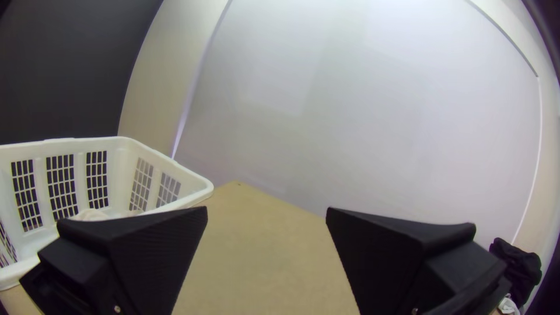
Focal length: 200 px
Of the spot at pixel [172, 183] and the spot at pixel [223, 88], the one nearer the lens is the spot at pixel [172, 183].
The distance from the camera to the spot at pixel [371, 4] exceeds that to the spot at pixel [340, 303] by 294 mm.
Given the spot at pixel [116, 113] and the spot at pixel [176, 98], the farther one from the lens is the spot at pixel [116, 113].
